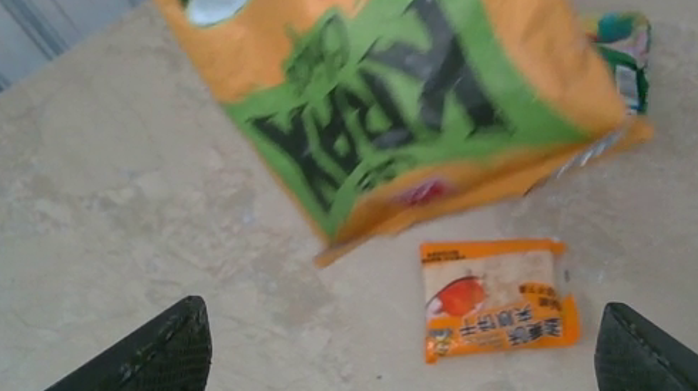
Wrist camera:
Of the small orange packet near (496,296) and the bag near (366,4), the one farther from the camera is the small orange packet.
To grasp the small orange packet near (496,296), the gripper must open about 0.09 m.
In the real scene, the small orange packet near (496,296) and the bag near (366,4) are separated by 0.23 m, point to point.
